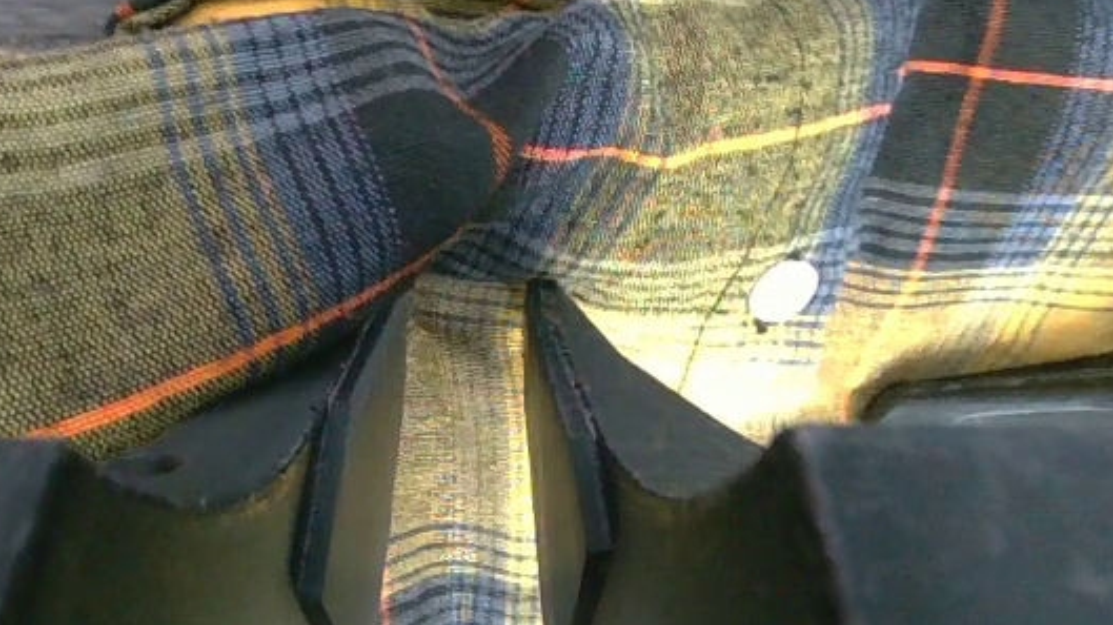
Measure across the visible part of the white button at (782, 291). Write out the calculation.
Real span ≈ 1.4 cm
Edge pixels: (755, 319), (811, 263)
Span in pixels = sqrt((811 - 755)^2 + (319 - 263)^2) = 79 px
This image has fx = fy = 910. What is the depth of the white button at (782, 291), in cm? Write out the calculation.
Distance from the camera = focal length * real span / span in pixels = 910 * 1.4 / 79 = 16.1 cm
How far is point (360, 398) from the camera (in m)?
0.10
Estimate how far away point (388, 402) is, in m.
0.12
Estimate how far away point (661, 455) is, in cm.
7.5
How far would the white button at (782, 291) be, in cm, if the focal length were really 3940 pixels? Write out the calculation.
Distance from the camera = focal length * real span / span in pixels = 3940 * 1.4 / 79 = 69.8 cm
